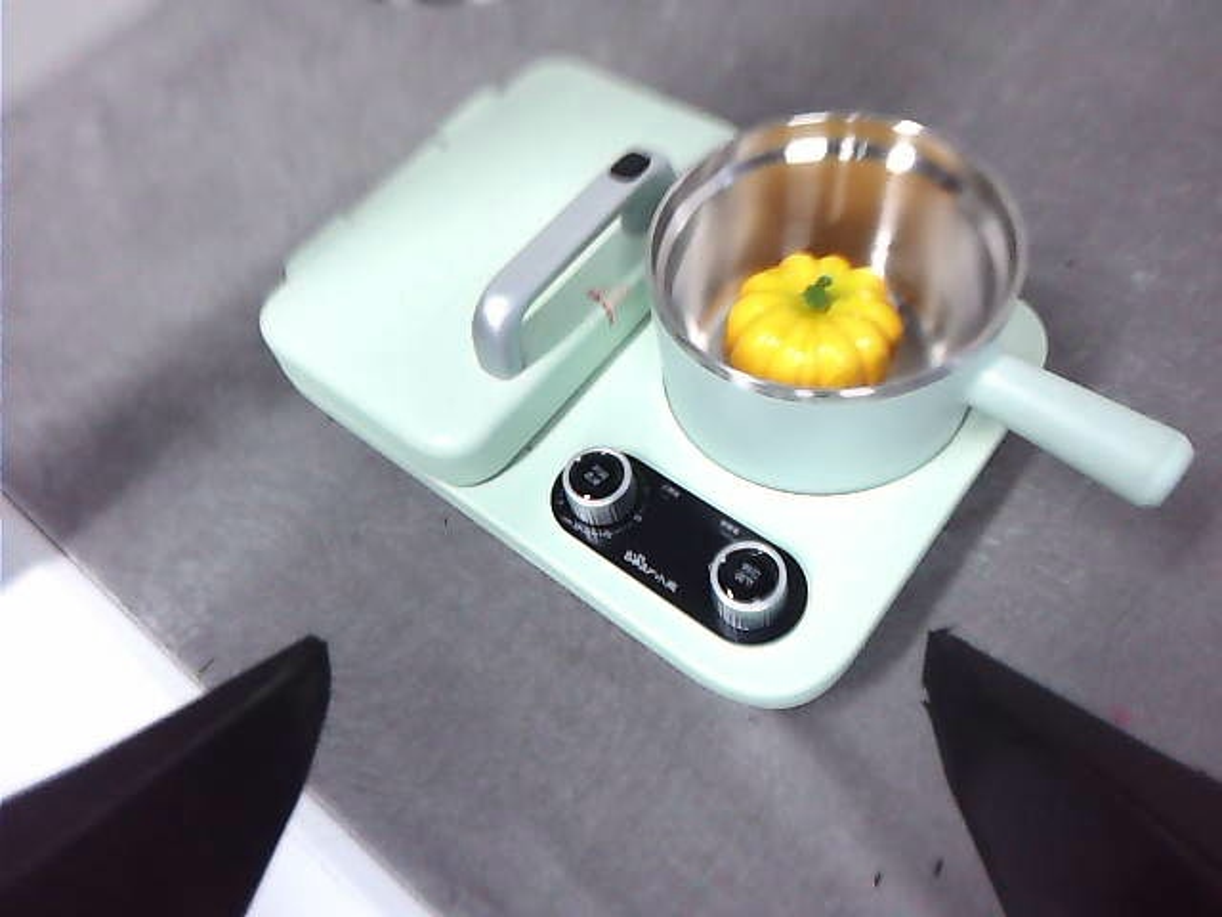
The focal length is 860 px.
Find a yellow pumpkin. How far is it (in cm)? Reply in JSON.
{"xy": [814, 319], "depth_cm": 38.6}
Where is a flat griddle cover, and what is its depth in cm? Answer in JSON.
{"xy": [421, 308], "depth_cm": 44.8}
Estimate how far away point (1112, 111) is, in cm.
57.8
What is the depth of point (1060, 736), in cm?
9.0
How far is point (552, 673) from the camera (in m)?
0.433
